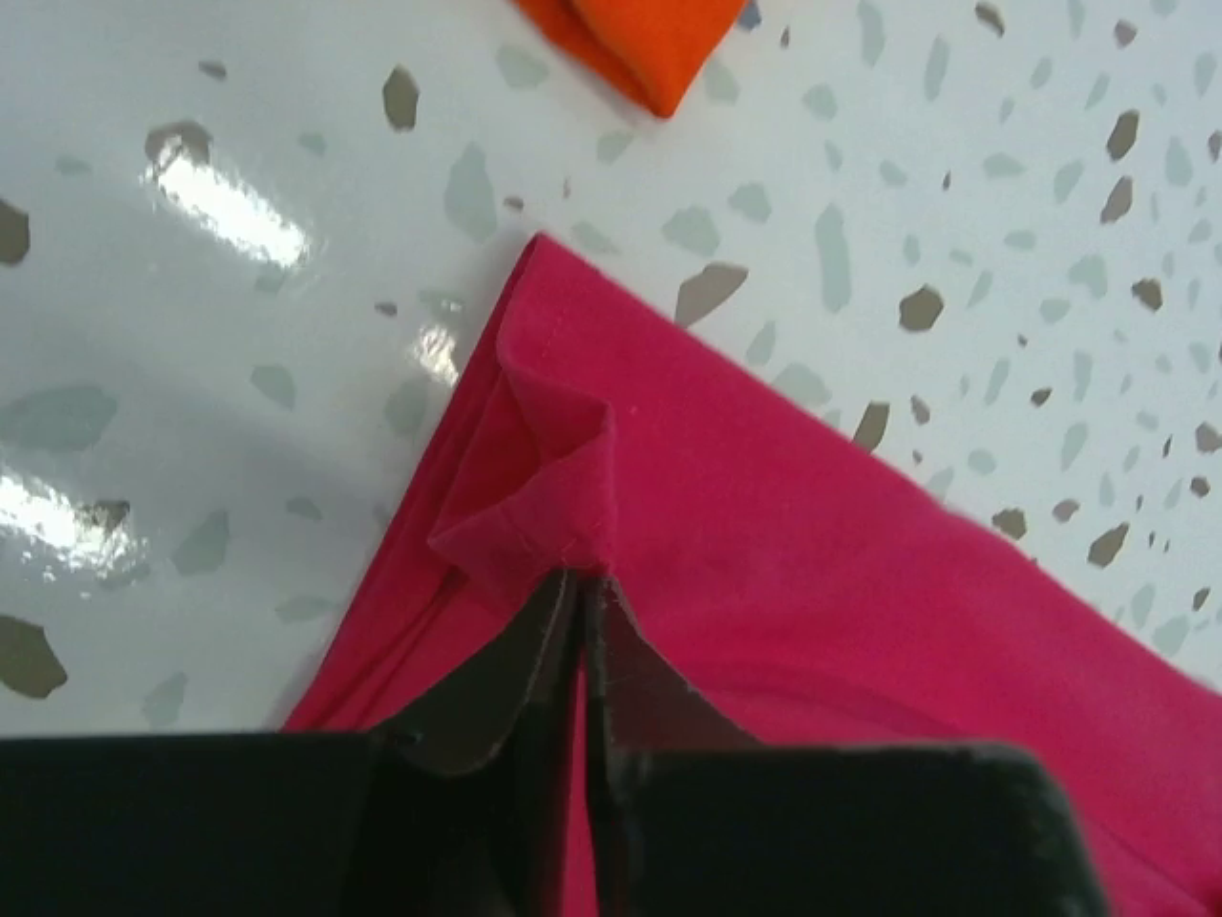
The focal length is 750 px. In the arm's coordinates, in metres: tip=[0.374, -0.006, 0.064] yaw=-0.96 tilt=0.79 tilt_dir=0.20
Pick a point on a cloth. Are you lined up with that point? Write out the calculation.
Cloth: pixel (829, 606)
Going straight down, the gripper lands at: (556, 567)
Error right in the image ≈ 0.101 m
Error up in the image ≈ -0.030 m
Image right, in the arm's axes = (cos(yaw), sin(yaw)) = (cos(-0.96), sin(-0.96)) = (0.574, -0.819)
Image up, in the arm's axes = (-sin(yaw), cos(yaw)) = (0.819, 0.574)
Move = error right × image right + error up × image up = 0.101 × (0.574, -0.819) + (-0.030) × (0.819, 0.574) = (0.033, -0.100) m
Target = tip + move = (0.374, -0.006) + (0.033, -0.100) = (0.407, -0.106) m
Distance to move = √(0.033² + (-0.100)²) = 0.105 m
Lined up (within 0.02 m)? 0.105 ≥ 0.02, so no
